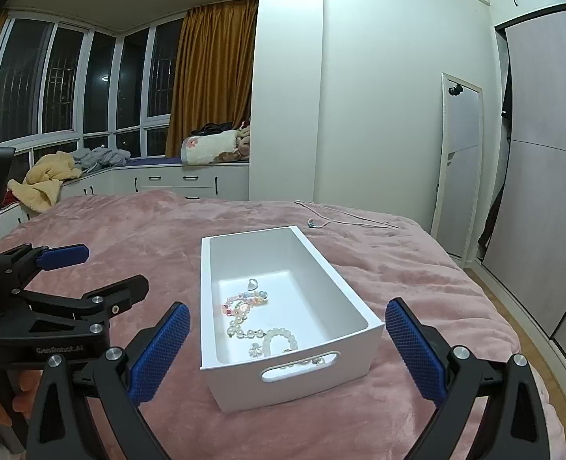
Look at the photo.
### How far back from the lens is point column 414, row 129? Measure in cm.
124.9 cm.

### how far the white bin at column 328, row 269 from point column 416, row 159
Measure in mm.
1351 mm.

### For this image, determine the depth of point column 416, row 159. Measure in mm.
1314 mm.

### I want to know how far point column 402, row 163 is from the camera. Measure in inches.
52.5 in.

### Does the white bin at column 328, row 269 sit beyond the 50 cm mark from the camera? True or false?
False.

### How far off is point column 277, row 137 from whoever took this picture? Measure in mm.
1293 mm.

